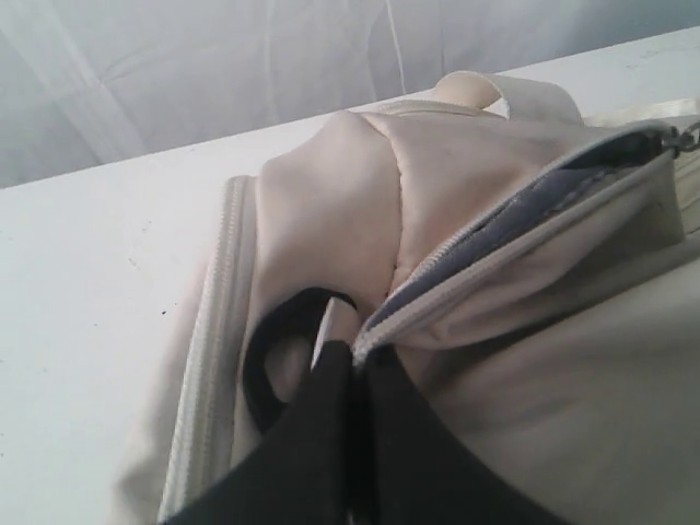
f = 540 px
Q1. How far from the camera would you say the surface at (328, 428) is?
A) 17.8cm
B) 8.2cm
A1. B)

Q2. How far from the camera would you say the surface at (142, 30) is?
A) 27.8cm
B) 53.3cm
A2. B)

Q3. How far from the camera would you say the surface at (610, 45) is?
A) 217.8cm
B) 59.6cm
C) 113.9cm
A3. B)

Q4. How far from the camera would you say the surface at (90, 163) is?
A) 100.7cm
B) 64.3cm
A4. B)

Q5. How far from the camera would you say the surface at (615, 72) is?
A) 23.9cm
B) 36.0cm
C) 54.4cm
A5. C)

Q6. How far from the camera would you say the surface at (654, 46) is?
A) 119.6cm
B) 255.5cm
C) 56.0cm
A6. C)

